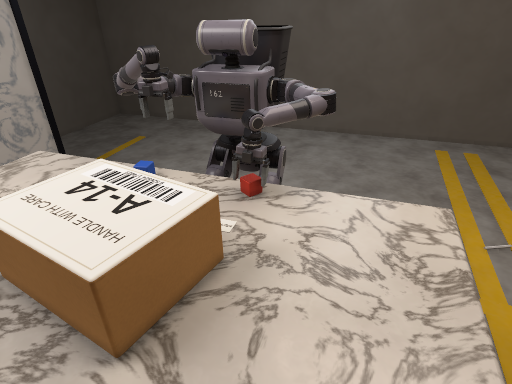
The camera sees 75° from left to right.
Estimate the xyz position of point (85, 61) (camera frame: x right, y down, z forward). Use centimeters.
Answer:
(-220.3, -168.6, 428.2)

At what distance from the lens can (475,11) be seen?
3.068 meters

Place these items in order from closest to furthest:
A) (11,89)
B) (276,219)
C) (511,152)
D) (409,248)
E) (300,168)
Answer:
(409,248) < (276,219) < (11,89) < (300,168) < (511,152)

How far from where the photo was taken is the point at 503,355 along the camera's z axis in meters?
1.411

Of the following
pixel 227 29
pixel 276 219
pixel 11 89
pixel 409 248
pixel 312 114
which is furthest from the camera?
pixel 11 89

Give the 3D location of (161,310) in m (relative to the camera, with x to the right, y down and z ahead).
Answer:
(-0.199, 0.249, 0.698)

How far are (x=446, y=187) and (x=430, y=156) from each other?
68.8cm

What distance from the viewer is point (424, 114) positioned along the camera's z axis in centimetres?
360.7

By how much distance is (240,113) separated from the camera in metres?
1.446

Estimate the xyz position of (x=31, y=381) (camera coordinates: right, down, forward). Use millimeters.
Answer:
(-401, 338, 592)

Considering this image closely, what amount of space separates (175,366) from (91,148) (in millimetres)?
3627

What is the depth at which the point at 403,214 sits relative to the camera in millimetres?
1045

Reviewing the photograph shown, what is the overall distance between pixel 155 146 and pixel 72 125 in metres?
1.360

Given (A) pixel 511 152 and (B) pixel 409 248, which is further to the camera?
(A) pixel 511 152

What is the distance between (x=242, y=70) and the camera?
4.541ft

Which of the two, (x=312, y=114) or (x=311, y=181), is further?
(x=311, y=181)

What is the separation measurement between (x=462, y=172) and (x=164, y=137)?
3.164 m

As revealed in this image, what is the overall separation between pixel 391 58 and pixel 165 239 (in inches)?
140.26

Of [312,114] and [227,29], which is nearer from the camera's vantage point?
[312,114]

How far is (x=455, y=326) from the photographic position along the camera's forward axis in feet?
2.214

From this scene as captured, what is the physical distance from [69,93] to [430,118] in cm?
427.5

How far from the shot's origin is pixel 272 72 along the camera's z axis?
1442 millimetres

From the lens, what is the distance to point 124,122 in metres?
4.580
